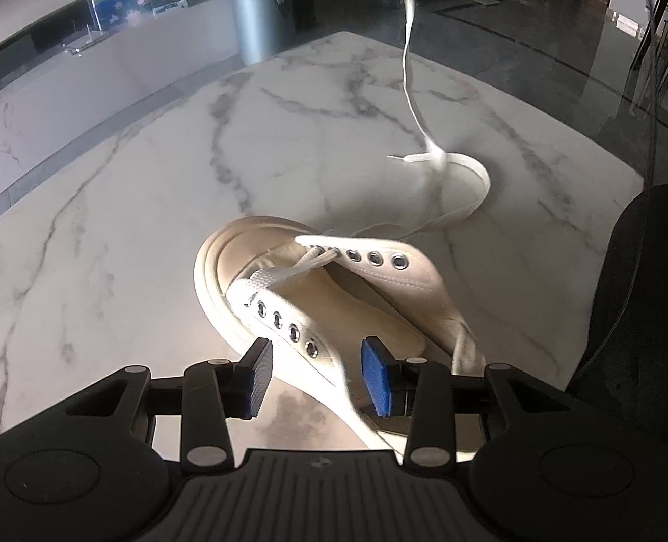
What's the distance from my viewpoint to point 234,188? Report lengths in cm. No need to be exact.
I'd say 36 centimetres.
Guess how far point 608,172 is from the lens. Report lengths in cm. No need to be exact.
Looks like 37 centimetres.
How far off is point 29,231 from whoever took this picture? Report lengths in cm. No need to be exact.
I'd say 33 centimetres.
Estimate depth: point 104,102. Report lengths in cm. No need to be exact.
Point 104,102 sits about 113 centimetres away.
